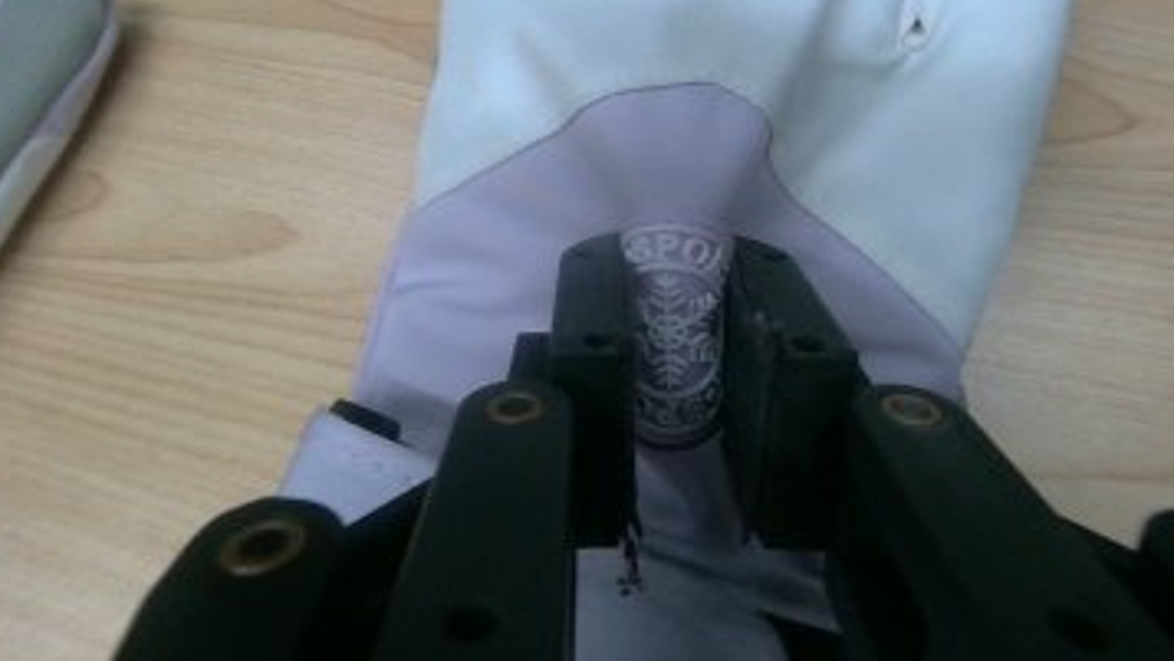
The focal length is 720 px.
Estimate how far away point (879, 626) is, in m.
0.07
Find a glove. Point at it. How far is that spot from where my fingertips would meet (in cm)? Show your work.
Where the fingertips would meet: pixel (657, 307), depth ≈ 11.2 cm
Glove: pixel (744, 97), depth ≈ 12.3 cm
Forward = object depth − fingertip depth = 12.3 − 11.2 = 1.1 cm
Right of the fingertips ≈ 1.6 cm
Down from the fingertips ≈ -3.6 cm
Straight-line distance = √(forward² + right² + down²) = √(1.1² + 1.6² + (-3.6)²) = 4.1 cm
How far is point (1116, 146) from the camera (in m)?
0.14
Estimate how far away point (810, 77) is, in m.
0.12
